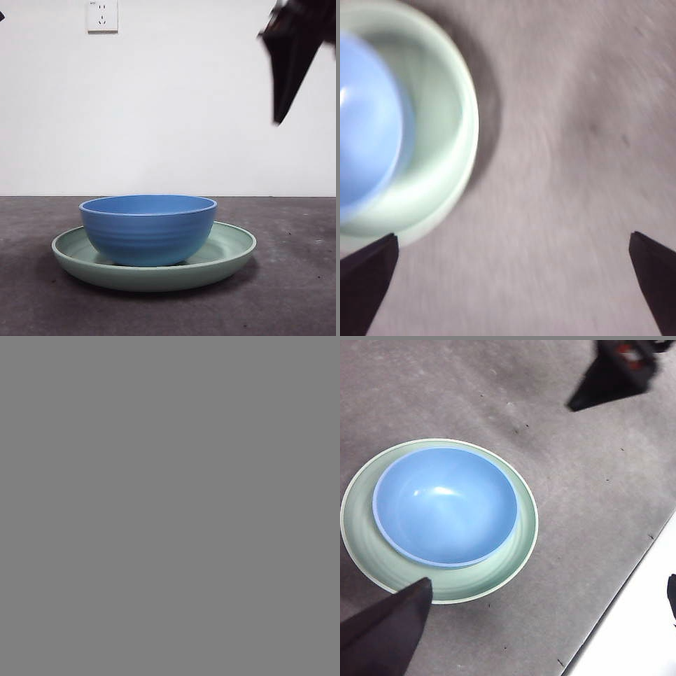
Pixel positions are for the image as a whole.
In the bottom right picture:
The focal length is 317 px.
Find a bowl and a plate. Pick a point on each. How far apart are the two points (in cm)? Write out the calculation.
Bowl: pixel (444, 504), depth ≈ 36.7 cm
Plate: pixel (520, 529), depth ≈ 37.8 cm
Difference across the image ≈ 9.2 cm
Depth difference = 37.8 - 36.7 = 1.1 cm
Distance = sqrt(difference across the image^2 + depth difference^2) = sqrt(9.2^2 + 1.1^2) = 9.3 cm
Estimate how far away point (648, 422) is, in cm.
60.6
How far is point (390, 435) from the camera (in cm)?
40.0
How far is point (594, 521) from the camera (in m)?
0.44
